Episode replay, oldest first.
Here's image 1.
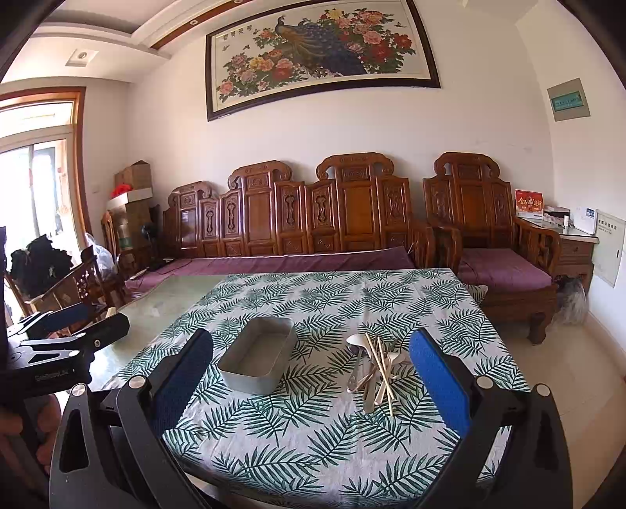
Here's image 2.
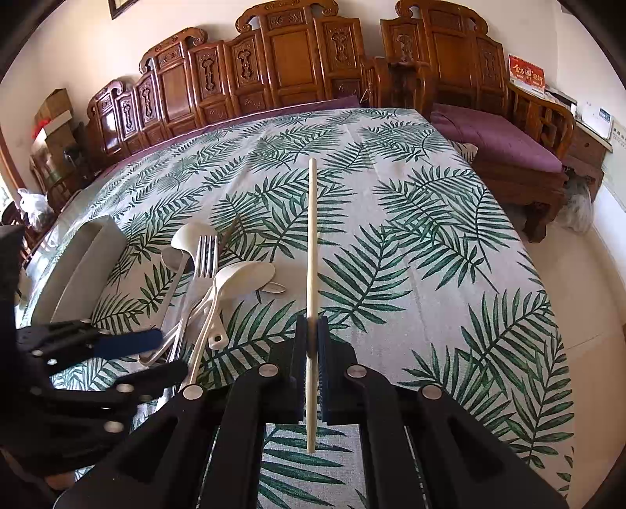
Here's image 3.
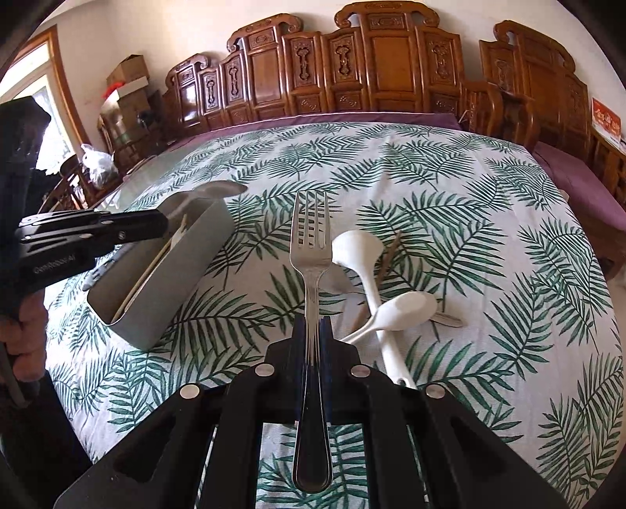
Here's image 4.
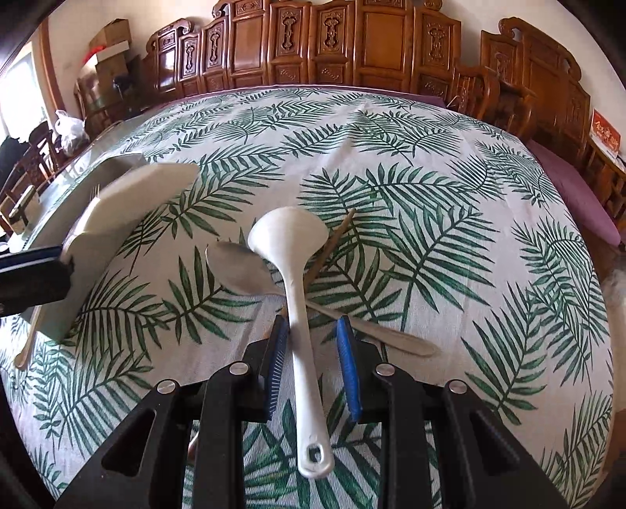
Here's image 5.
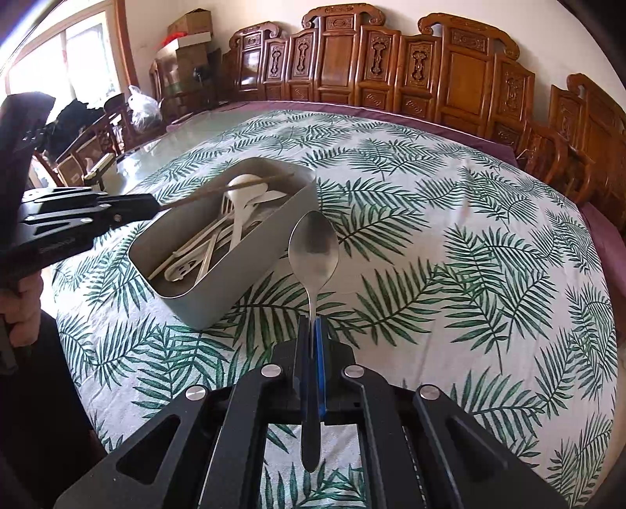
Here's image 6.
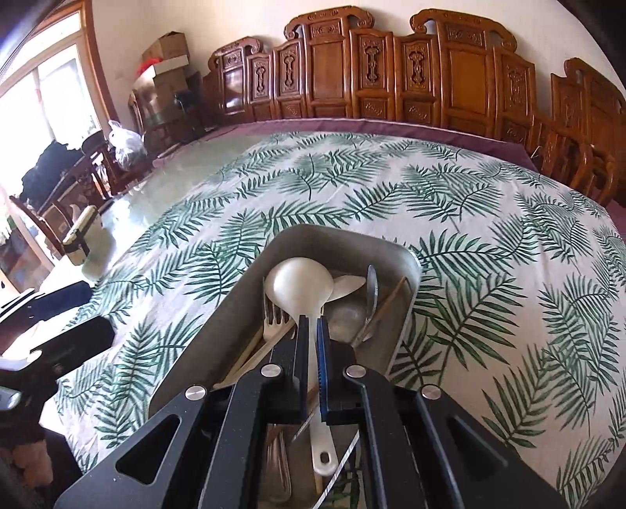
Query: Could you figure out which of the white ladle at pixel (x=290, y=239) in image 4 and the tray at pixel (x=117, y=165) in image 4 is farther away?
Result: The tray
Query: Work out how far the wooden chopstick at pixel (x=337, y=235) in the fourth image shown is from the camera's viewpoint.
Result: Approximately 17 centimetres
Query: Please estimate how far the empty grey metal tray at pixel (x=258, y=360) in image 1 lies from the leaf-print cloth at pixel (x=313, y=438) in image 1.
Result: Approximately 25 centimetres
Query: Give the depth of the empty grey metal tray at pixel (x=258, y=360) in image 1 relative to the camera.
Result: Approximately 52 centimetres
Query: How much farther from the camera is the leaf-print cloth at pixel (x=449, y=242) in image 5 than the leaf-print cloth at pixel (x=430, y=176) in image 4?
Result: 3 centimetres
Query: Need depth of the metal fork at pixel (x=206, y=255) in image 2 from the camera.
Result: Approximately 22 centimetres
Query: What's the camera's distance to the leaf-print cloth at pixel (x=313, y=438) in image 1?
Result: Approximately 32 centimetres
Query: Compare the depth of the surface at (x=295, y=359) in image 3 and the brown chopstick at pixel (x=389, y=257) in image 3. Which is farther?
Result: The brown chopstick at pixel (x=389, y=257) in image 3
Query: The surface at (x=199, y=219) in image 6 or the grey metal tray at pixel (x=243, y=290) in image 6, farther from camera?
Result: The surface at (x=199, y=219) in image 6
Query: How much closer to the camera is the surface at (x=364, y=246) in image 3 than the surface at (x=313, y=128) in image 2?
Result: 23 centimetres
